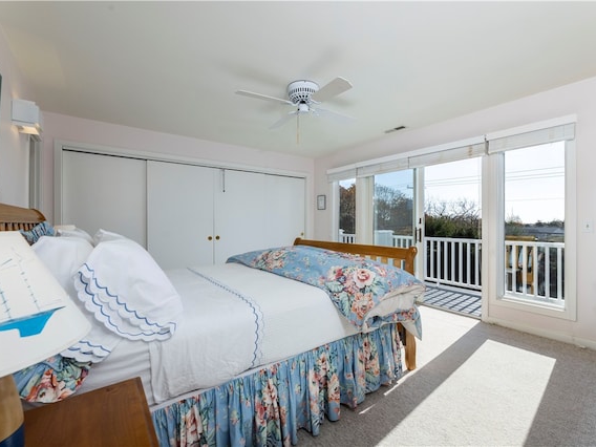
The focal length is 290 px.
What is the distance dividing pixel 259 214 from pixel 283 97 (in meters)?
2.35

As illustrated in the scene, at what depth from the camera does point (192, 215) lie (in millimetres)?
4180

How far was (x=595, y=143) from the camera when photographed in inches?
92.5

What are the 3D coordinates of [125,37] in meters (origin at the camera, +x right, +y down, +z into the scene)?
(-1.13, -1.23, 1.95)

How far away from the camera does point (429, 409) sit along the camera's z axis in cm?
168

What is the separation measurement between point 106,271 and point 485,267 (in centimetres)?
339

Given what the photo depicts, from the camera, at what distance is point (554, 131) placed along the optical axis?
2.53 m

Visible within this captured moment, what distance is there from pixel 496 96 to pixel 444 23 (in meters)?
1.41

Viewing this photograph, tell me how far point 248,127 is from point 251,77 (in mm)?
1289

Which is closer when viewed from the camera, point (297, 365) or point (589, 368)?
point (297, 365)

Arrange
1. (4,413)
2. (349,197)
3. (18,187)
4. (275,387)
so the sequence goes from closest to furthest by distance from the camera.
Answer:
(4,413), (275,387), (18,187), (349,197)

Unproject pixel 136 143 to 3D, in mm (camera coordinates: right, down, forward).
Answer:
(-2043, -1024, 3780)

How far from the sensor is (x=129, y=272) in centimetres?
117

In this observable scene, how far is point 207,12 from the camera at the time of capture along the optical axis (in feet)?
5.59

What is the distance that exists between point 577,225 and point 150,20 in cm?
370

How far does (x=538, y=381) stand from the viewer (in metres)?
1.92

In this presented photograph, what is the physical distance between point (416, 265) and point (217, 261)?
9.64ft

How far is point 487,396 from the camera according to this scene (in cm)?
179

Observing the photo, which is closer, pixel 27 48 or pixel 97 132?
pixel 27 48

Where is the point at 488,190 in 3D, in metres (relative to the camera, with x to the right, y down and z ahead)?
(2.09, -0.36, 3.03)

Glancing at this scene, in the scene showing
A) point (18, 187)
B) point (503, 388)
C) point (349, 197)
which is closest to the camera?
point (503, 388)

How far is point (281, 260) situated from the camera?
230 centimetres

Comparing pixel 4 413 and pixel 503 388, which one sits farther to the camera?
pixel 503 388
